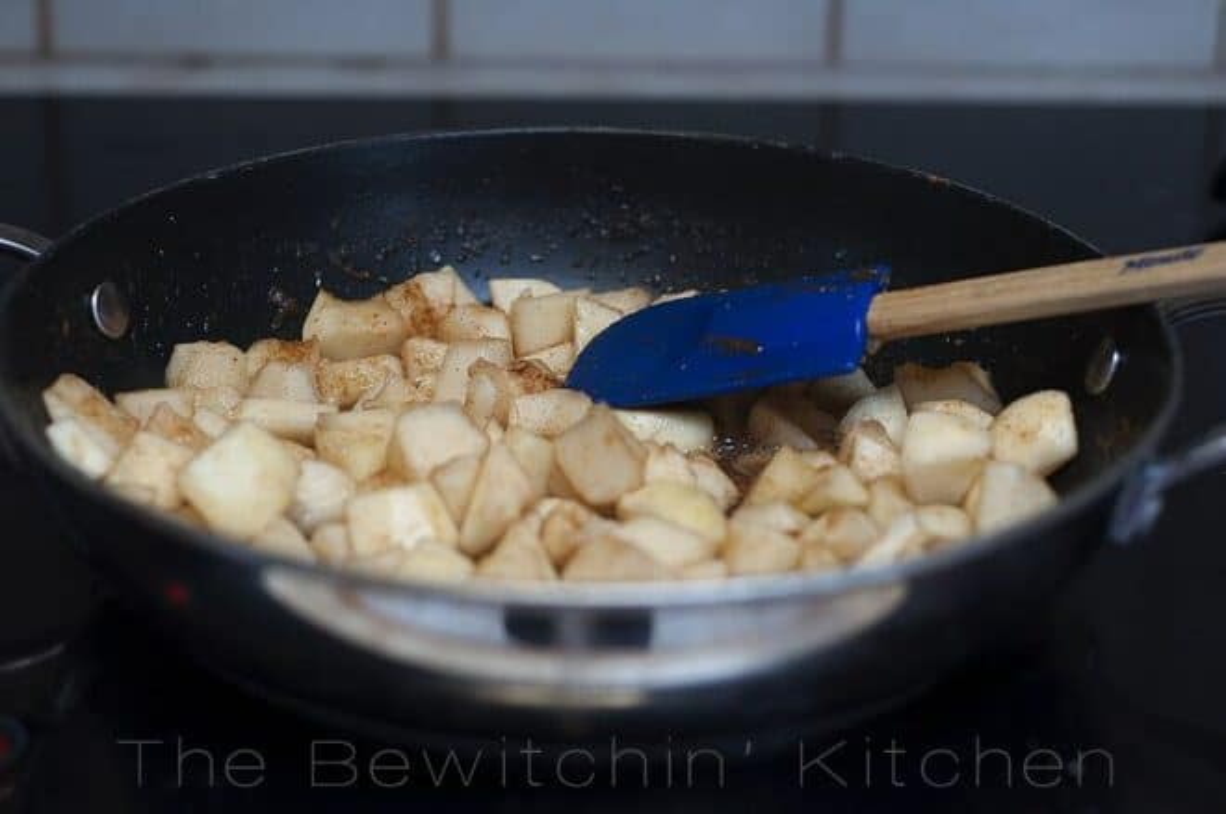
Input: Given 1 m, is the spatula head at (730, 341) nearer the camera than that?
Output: Yes.
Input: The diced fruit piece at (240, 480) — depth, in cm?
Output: 58.3 cm.
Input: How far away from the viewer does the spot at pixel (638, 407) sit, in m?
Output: 0.660 m.
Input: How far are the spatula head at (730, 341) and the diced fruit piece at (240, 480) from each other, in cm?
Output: 13.4 cm.
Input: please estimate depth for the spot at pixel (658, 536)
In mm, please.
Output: 570 mm.
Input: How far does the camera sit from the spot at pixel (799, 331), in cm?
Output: 62.7 cm.
